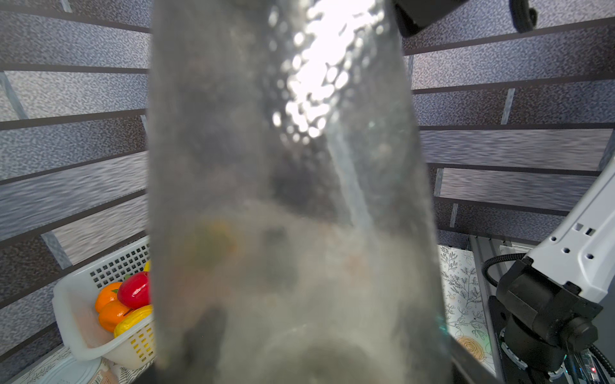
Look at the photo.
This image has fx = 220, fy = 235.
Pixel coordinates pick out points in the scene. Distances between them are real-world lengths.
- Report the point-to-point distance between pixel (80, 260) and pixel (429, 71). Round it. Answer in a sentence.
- The direct distance between pixel (80, 260) and pixel (429, 71) works out to 88 cm.
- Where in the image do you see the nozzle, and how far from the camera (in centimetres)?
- I can't spot any nozzle.
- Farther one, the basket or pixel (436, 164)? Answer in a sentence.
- Of the basket and pixel (436, 164), the camera is farther from pixel (436, 164).
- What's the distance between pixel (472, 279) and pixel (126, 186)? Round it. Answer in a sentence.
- The direct distance between pixel (472, 279) and pixel (126, 186) works out to 82 cm.
